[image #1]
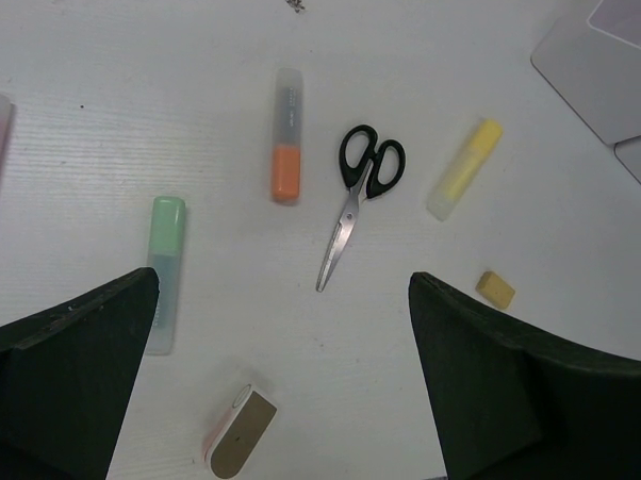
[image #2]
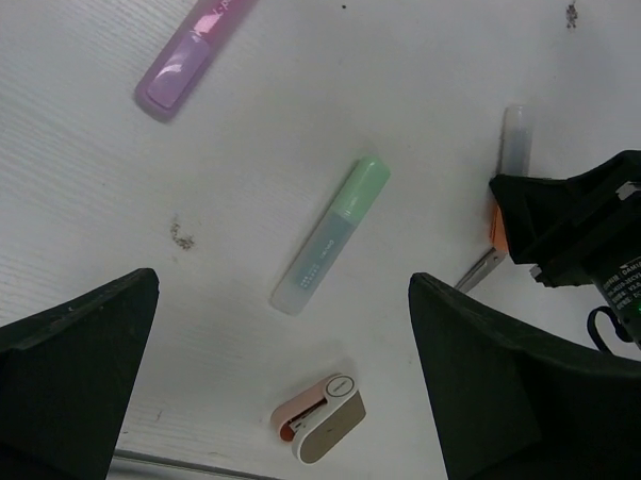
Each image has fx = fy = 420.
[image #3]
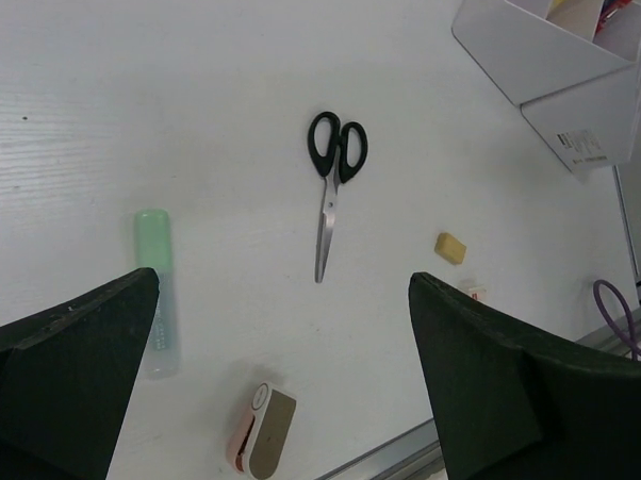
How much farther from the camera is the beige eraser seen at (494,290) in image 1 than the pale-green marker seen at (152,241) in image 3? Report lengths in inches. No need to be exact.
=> 4
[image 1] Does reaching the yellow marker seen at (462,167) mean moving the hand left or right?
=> right
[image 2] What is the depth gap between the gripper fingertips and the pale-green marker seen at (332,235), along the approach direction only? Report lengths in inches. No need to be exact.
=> 4
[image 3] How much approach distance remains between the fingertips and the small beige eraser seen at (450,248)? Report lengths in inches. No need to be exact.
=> 7
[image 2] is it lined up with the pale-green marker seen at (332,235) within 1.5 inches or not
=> no
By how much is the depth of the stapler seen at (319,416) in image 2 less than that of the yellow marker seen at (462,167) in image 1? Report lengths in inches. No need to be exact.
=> 5
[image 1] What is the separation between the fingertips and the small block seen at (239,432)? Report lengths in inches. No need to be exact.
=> 8
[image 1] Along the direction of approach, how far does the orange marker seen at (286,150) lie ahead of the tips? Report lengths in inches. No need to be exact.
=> 8
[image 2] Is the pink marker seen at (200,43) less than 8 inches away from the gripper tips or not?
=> yes
